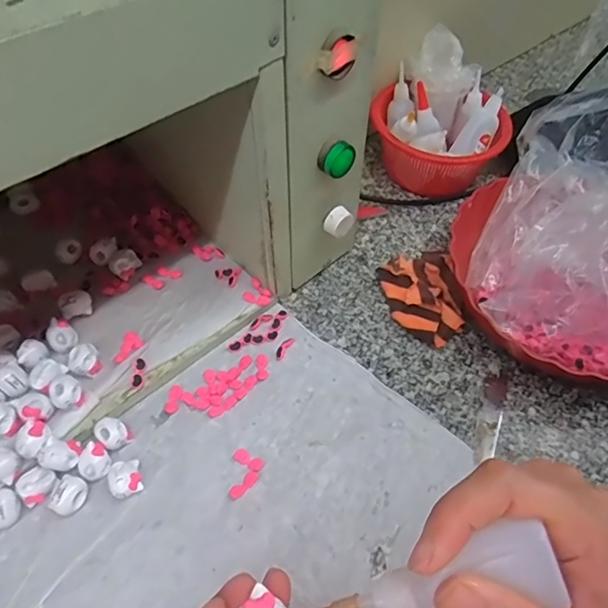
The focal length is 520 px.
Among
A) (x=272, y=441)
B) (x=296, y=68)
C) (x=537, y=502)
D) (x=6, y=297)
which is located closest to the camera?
(x=537, y=502)

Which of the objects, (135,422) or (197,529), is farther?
(135,422)

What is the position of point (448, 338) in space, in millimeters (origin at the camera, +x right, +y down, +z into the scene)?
(135, 33, 475)

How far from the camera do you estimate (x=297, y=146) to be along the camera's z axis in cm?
38.2

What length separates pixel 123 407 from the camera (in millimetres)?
431

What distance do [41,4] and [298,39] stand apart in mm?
143

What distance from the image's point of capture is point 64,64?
0.239 m

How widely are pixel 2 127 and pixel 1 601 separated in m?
0.304

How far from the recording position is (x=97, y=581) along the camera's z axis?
35.8 centimetres

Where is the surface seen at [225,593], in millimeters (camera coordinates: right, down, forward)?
(-31, 114, 205)

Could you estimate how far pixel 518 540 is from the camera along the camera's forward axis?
0.168 m

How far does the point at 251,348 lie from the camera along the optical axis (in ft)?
1.539

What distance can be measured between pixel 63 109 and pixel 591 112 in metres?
0.524

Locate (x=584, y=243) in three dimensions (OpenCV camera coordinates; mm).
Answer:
(249, -54, 448)

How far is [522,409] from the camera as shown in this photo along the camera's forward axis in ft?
1.437

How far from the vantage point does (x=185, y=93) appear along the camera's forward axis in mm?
287

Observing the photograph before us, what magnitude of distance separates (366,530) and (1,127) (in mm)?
330

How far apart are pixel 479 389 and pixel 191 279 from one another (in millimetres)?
280

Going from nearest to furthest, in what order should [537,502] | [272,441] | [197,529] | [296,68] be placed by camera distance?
1. [537,502]
2. [296,68]
3. [197,529]
4. [272,441]

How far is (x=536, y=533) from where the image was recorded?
167 mm

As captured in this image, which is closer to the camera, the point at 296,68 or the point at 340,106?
the point at 296,68

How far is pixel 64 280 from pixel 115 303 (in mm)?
59

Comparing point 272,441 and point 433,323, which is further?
point 433,323
